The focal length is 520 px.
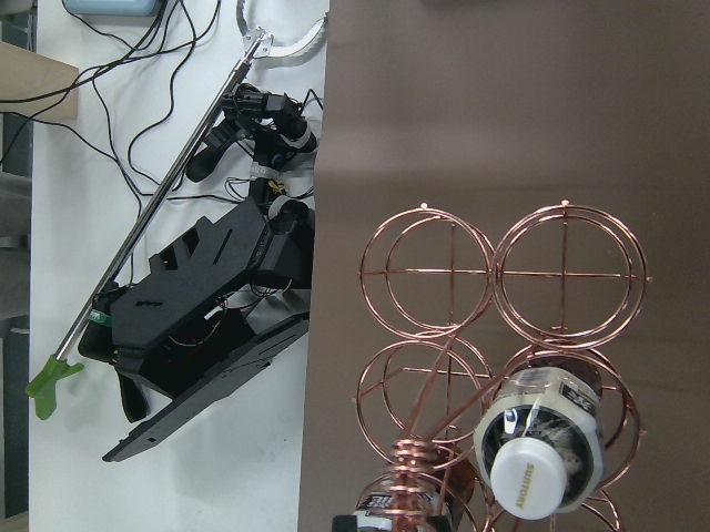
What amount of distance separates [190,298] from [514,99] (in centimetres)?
41.2

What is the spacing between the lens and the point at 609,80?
0.430 meters

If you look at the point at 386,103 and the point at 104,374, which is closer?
the point at 386,103

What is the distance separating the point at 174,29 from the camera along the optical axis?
2.558 feet

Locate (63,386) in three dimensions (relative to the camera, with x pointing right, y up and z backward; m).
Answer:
(-0.503, -0.203, -0.889)

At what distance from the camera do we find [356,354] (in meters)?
0.568

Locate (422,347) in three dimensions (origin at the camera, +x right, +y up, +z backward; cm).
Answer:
(6.8, -8.1, -52.9)

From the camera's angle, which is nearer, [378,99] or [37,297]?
[378,99]

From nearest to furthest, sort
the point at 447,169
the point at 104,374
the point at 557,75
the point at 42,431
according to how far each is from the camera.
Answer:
the point at 557,75
the point at 447,169
the point at 104,374
the point at 42,431

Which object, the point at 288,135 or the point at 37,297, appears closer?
the point at 288,135

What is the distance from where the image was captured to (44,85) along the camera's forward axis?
2.579 feet

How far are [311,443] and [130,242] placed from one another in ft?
1.330

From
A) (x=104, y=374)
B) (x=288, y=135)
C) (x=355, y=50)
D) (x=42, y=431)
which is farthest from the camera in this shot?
(x=42, y=431)

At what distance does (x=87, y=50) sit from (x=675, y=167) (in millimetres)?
889

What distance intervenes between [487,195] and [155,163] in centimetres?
56.7

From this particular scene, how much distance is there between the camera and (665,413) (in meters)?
0.430

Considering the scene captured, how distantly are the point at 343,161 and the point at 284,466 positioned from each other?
448mm

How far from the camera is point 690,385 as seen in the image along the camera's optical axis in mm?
421

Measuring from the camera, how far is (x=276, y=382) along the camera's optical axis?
0.726m

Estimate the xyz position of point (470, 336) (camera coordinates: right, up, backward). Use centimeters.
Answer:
(11.4, -6.7, -51.0)

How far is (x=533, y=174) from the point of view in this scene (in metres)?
0.466

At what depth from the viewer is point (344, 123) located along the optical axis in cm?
55.1

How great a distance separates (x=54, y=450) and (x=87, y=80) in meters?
0.646
